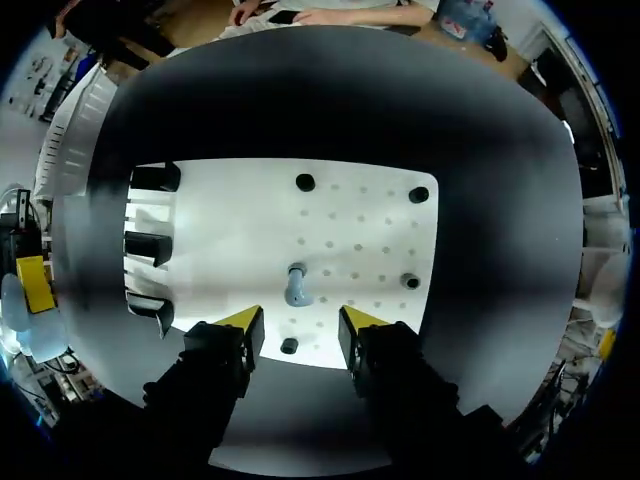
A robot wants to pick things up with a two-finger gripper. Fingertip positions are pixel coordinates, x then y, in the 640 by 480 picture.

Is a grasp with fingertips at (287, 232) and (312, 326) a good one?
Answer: Yes

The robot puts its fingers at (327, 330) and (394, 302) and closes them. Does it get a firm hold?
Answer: No

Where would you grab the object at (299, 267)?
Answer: [[273, 308], [332, 261]]

